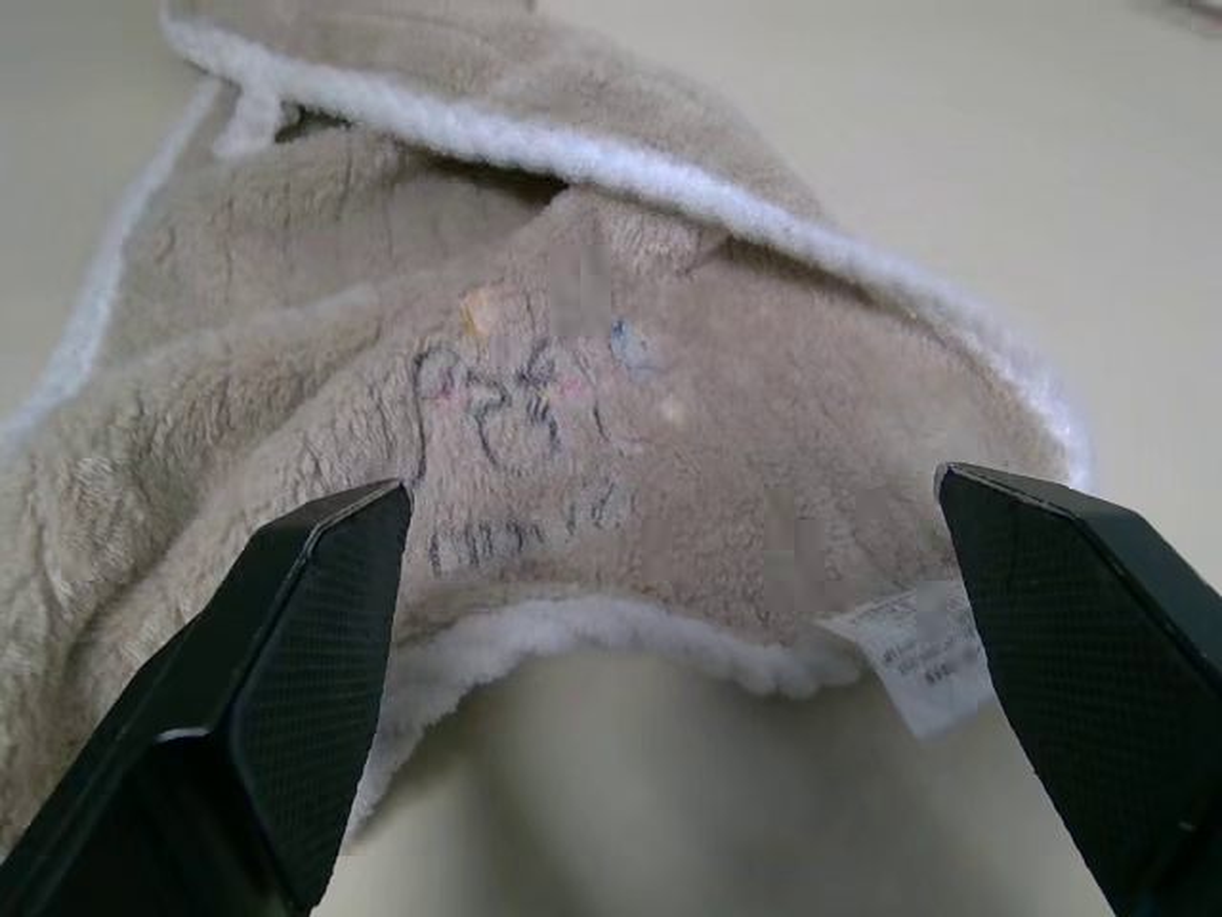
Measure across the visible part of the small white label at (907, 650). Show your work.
True size ≈ 2.3 cm
Opposite edges: (890, 599), (936, 733)
Size in pixels = √((936 − 890)² + (733 − 599)²) = 142 px
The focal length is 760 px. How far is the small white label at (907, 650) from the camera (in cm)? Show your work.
Depth = focal length × true size ÷ size in pixels = 760 × 2.3 ÷ 142 = 12.3 cm
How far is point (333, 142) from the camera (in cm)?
18.6
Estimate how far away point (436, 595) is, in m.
0.122
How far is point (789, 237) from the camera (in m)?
0.168
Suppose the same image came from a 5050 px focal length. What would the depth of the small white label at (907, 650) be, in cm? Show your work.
Depth = focal length × true size ÷ size in pixels = 5050 × 2.3 ÷ 142 = 81.8 cm
